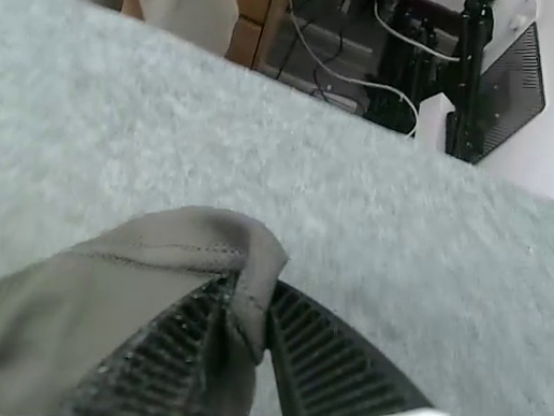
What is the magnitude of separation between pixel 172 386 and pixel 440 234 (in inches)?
11.42

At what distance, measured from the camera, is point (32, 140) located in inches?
12.57

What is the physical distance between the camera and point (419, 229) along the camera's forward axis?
345 millimetres

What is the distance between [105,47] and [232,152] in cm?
12.4

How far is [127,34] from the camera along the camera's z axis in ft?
1.210

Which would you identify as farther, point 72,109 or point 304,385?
point 72,109

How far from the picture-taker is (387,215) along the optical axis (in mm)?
345

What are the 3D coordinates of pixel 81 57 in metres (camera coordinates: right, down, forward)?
(-0.142, -0.109, 0.353)

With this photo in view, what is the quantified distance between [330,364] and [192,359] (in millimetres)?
28

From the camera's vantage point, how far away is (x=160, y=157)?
333 mm

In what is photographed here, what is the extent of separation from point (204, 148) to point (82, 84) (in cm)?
9.8

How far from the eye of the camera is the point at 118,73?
1.160 ft

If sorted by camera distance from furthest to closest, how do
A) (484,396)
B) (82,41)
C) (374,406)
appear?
(82,41) > (484,396) > (374,406)

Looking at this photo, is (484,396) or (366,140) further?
(366,140)

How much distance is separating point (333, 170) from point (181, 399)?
0.910 feet

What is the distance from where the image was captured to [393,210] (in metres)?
0.348

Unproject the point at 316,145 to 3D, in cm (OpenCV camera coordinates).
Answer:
(2.9, -4.6, 35.8)

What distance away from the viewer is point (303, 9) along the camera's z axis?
125.4 cm

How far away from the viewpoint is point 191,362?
0.098m

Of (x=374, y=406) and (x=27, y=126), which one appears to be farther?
(x=27, y=126)

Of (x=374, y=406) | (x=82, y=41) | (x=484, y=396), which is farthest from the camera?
(x=82, y=41)

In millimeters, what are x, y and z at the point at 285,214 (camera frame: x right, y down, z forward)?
(5, 4, 330)

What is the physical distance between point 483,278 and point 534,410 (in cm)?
8.6
